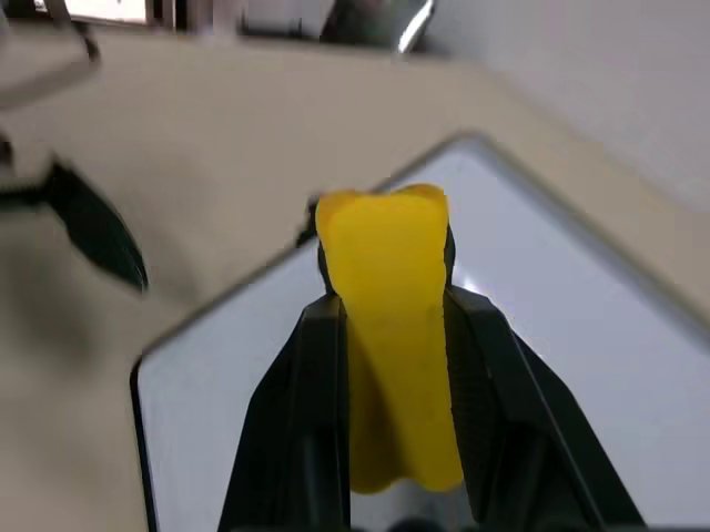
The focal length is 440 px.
**Tell me the distance from the viewpoint to the eraser located at (388, 321).
1: 9.3 cm
2: 16.6 cm**
1

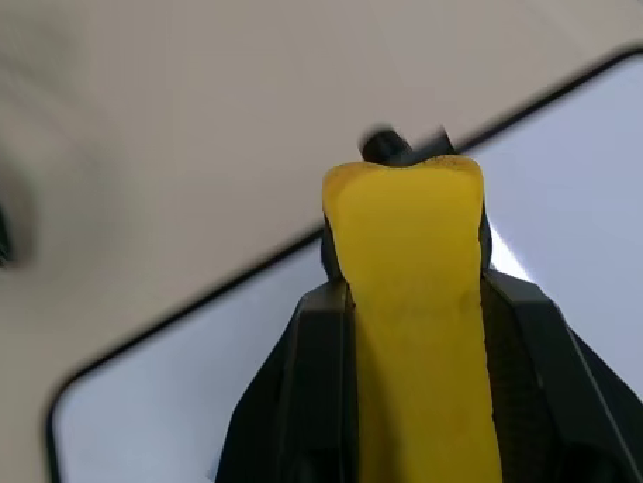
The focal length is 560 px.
**Tell me the distance from the viewpoint to the spot at (386, 197).
1: 6.5 cm
2: 9.7 cm
3: 4.3 cm
4: 2.9 cm**
2

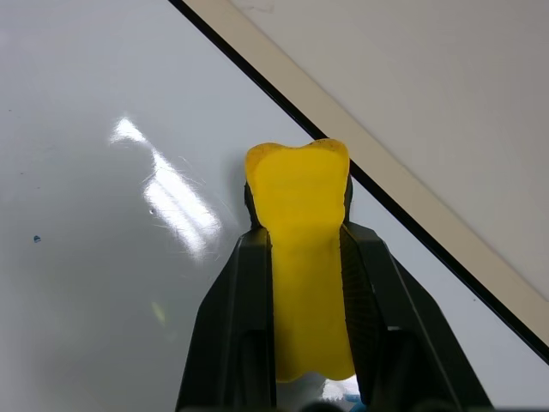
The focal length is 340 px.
**Tell me the distance from the viewpoint to the eraser located at (298, 180).
1: 17.4 cm
2: 30.4 cm
3: 5.7 cm
4: 10.0 cm**
4

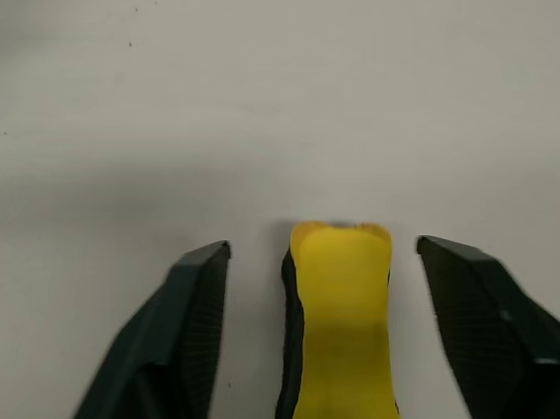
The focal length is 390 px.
**Tell me the distance from the viewpoint to the spot at (317, 198).
1: 23.1 cm
2: 10.7 cm
3: 15.7 cm**
3

